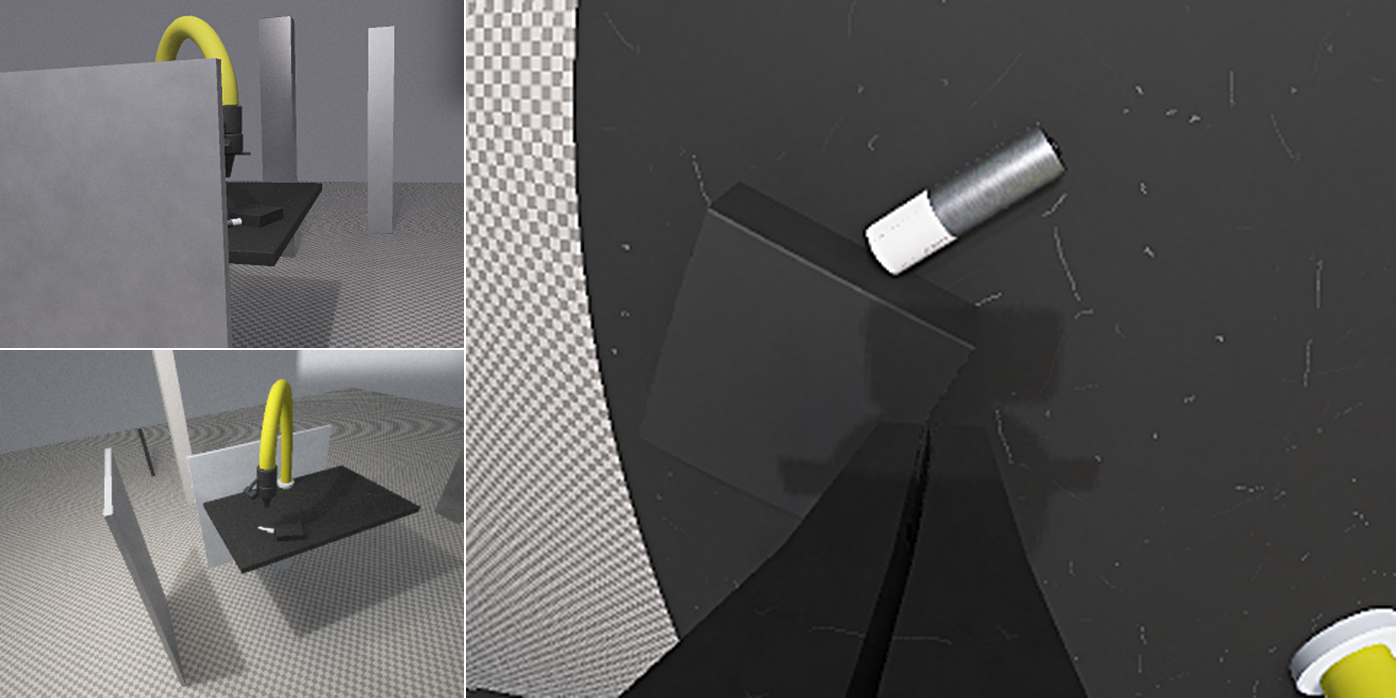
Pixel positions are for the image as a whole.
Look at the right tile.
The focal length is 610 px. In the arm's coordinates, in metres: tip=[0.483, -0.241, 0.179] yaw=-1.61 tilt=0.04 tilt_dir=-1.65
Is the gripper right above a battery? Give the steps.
Battery: pixel (966, 200)
Where the gripper would land: (961, 212)
Gap right in the image ≈ 0.002 m
Gap up in the image ≈ 0.004 m
Image right, in the arm's axes = (cos(yaw), sin(yaw)) = (cos(-1.61), sin(-1.61)) = (-0.039, -0.999)
Image up, in the arm's axes = (-sin(yaw), cos(yaw)) = (0.999, -0.039)
Move = gap right × image right + gap up × image up = 0.002 × (-0.039, -0.999) + 0.004 × (0.999, -0.039) = (0.004, -0.002) m
New position = tip + move = (0.483, -0.241) + (0.004, -0.002) = (0.487, -0.243) m
Length of the move = √(0.004² + (-0.002)²) = 0.004 m
Lined up (within 0.02 m)? 0.004 < 0.02, so yes
